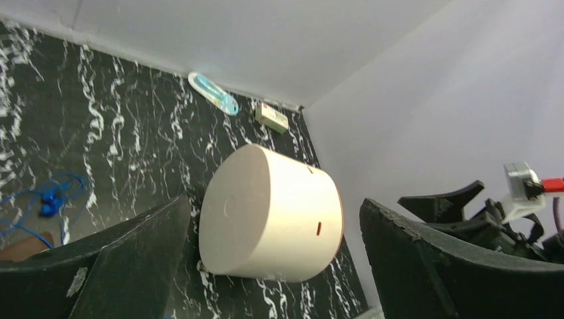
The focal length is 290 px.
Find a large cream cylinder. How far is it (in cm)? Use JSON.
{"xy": [271, 218], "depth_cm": 42.3}
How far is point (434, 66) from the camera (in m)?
0.831
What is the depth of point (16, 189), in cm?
42.7
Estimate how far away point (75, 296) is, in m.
0.069
